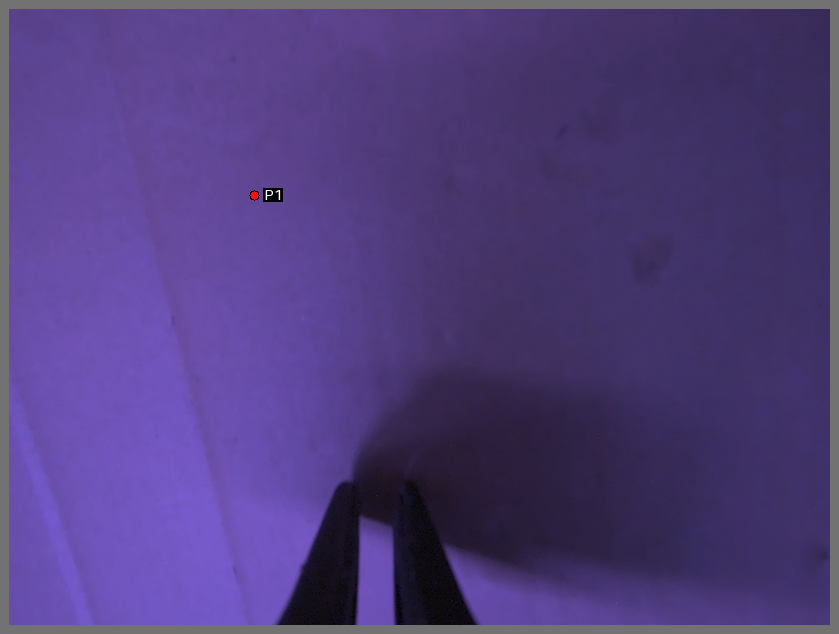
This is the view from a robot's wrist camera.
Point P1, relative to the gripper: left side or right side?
Left

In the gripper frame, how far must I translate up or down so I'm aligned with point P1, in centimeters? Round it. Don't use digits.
Up by six centimetres

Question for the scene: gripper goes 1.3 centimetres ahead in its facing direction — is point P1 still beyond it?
Yes

